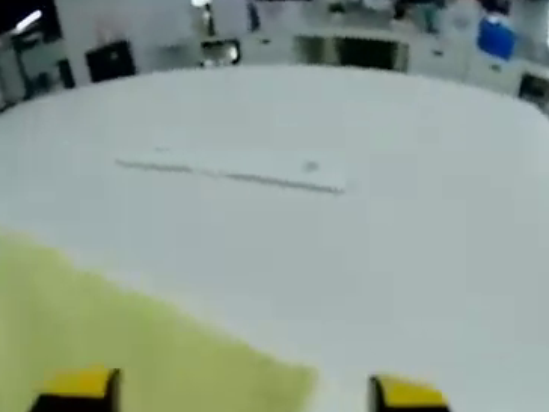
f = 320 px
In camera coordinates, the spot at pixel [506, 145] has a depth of 0.39m.
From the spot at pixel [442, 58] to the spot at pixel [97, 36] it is 2.54m.
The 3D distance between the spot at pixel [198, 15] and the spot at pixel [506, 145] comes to 2.35m.
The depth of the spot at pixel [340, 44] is 2.68m.
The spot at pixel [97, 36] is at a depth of 2.00m.
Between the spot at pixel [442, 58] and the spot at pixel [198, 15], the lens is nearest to the spot at pixel [442, 58].
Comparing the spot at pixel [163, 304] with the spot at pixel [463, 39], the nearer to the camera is the spot at pixel [163, 304].
